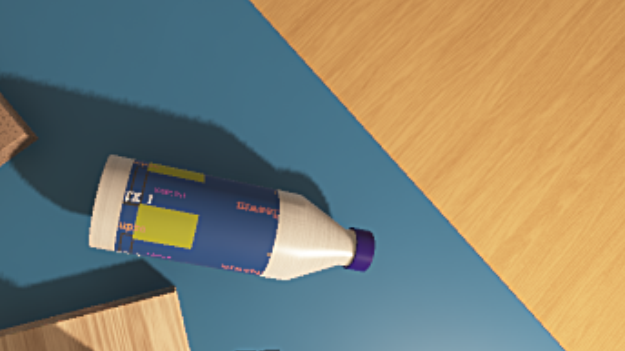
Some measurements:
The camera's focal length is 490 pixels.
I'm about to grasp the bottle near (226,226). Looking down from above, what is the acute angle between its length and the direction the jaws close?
Approximately 12 deg.
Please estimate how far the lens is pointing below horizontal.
Approximately 73 deg.
